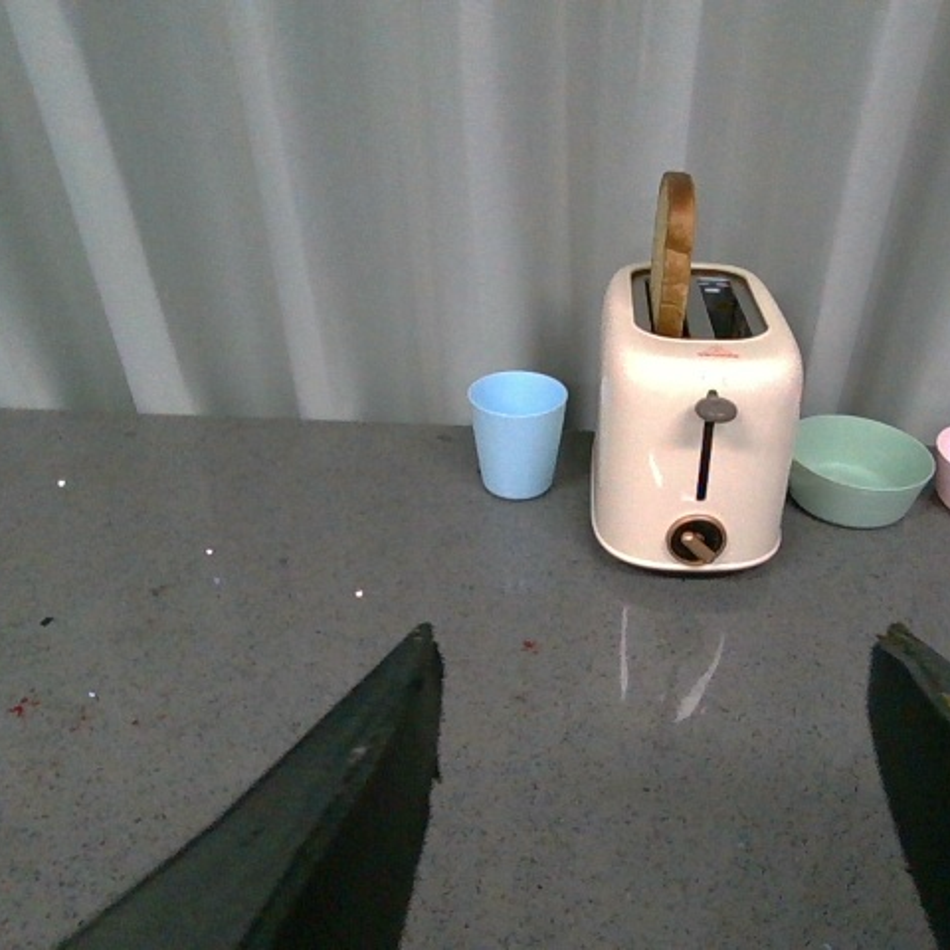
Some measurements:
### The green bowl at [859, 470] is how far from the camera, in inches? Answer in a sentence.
The depth is 28 inches.

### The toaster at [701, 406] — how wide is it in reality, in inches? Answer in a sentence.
That'd be about 5 inches.

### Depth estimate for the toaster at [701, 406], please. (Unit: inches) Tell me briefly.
Around 18 inches.

